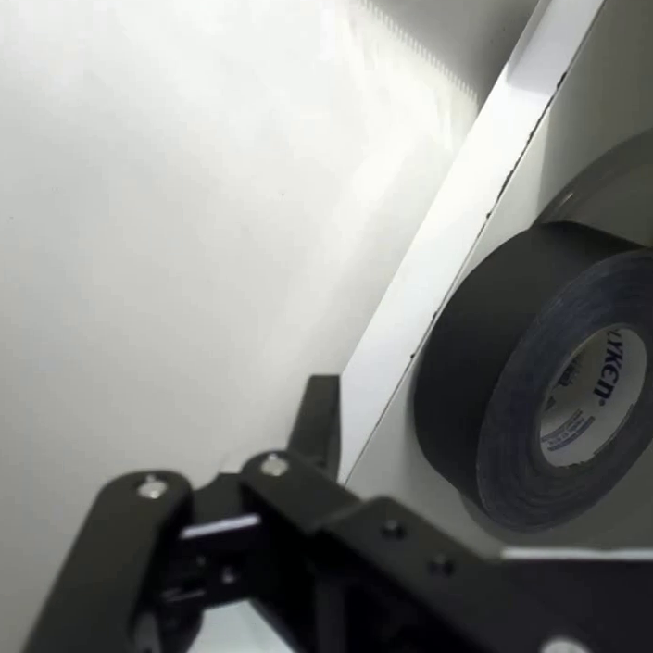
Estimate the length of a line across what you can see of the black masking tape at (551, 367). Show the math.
Physical size ≈ 13.8 cm
Edge pixels: (467, 497), (632, 244)
Size in the image = √((632 - 467)² + (497 - 244)²) = 302 px
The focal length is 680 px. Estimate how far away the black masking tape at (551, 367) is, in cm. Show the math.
Distance = focal length × physical size / size in the image = 680 × 13.8 / 302 = 31.1 cm
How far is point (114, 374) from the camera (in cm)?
30.1
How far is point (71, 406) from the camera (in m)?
0.296
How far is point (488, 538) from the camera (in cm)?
42.2
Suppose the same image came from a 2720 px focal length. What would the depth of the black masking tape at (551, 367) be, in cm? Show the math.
Distance = focal length × physical size / size in the image = 2720 × 13.8 / 302 = 124.3 cm
